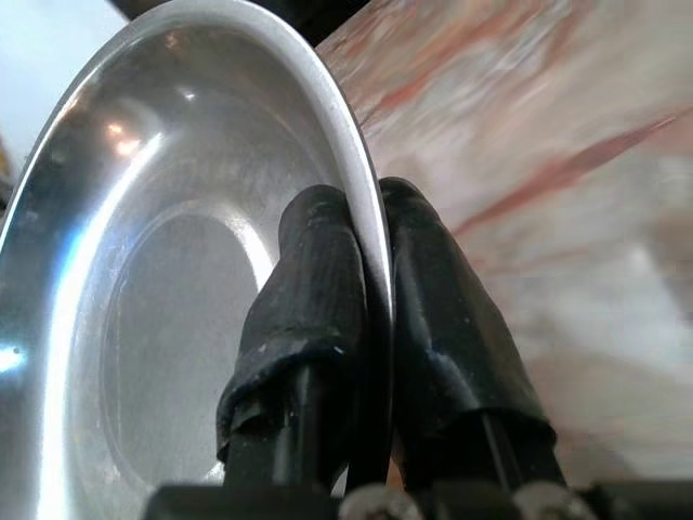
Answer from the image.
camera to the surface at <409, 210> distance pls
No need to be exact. 7 centimeters
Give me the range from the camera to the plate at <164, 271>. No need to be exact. 15 centimeters
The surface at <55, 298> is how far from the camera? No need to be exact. 19 centimeters
